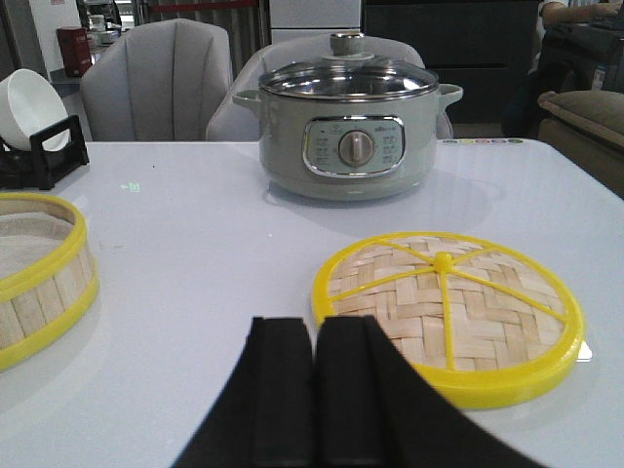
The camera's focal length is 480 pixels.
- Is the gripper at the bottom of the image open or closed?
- The gripper appears to be closed.
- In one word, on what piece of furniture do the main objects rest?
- Table
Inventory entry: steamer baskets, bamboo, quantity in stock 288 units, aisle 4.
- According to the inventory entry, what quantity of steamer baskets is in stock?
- 288 units
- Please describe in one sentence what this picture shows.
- A grey electric cooker with a transparent lid stands on a white table alongside a round woven lid with yellow trim and a matching woven basket, with grey chairs in the background and a dark gripper in the foreground.
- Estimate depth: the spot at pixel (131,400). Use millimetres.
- 336 mm
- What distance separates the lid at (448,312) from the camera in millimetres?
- 360 mm
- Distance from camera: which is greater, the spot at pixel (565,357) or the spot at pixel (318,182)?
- the spot at pixel (318,182)
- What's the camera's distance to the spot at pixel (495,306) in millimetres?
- 368 mm
